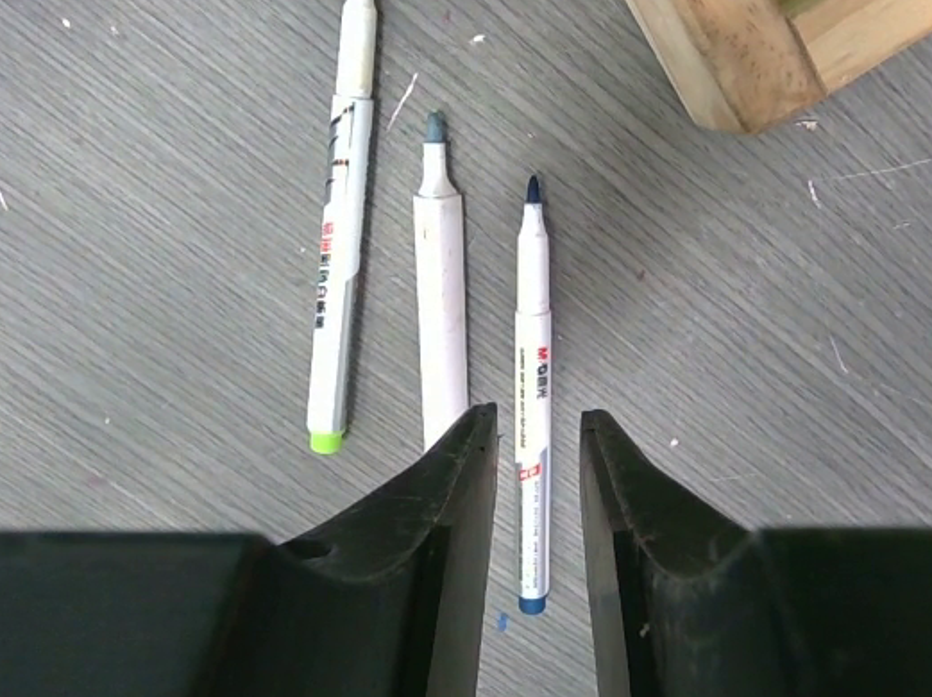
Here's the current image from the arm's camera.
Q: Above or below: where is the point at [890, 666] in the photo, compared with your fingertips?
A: The point at [890, 666] appears below the fingertips in the photo.
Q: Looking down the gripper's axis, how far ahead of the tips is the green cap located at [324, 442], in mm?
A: 24mm in the pointing direction.
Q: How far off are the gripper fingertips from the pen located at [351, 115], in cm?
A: Approximately 8.9cm.
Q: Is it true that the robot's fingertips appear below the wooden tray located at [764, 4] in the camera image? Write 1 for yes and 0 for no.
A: 1.
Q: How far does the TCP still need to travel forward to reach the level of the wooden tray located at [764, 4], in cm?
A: I'd say 4.1cm.
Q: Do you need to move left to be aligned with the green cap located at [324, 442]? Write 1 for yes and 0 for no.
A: 1
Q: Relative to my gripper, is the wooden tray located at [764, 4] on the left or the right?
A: It's right for the wooden tray located at [764, 4].
